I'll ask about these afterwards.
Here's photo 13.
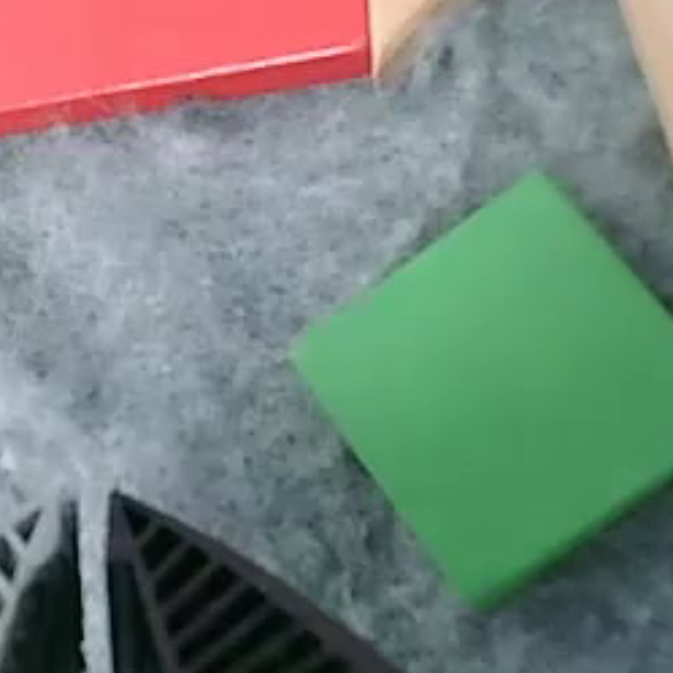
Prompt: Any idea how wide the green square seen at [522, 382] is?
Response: The green square seen at [522, 382]: about 34 mm.

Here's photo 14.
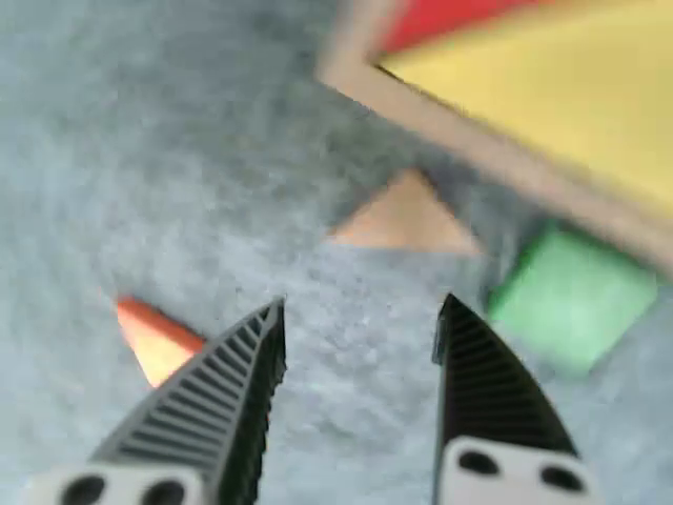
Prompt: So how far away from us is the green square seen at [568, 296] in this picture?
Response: That's 140 mm.

